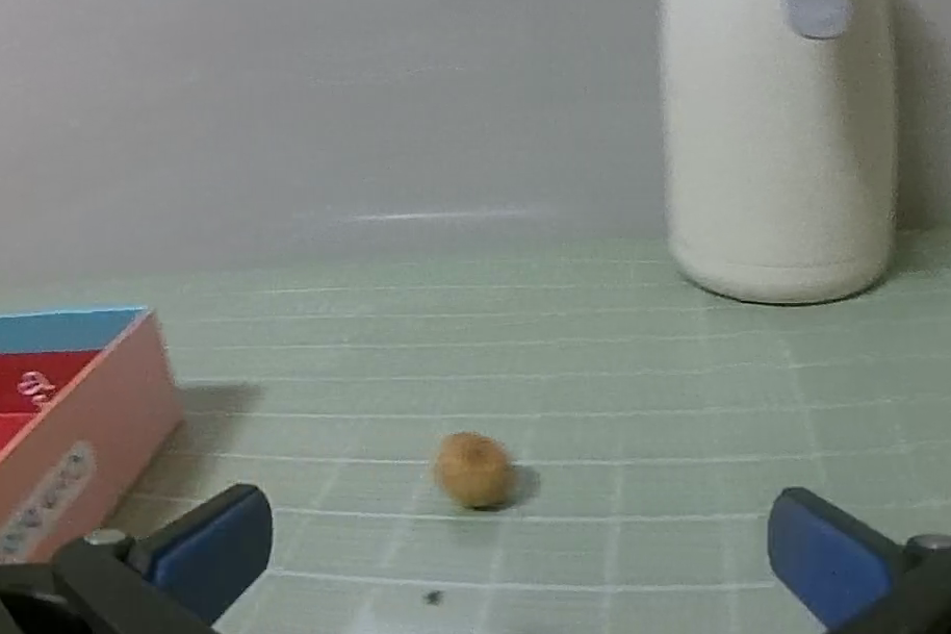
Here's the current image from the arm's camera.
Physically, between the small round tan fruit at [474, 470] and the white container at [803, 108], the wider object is the white container.
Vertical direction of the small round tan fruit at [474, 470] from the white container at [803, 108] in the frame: down
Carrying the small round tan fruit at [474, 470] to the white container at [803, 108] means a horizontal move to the right in the frame.
